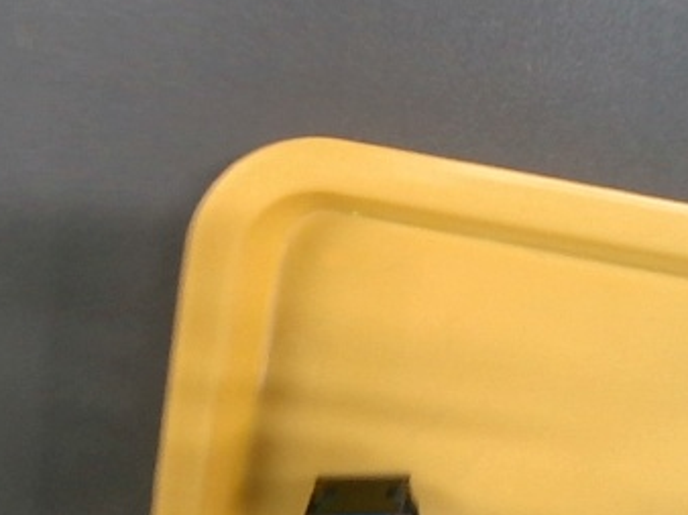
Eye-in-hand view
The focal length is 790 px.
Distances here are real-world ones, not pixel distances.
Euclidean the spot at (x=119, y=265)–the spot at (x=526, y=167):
13 centimetres
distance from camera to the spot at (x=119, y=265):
26 centimetres
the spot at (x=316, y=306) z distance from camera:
25 centimetres
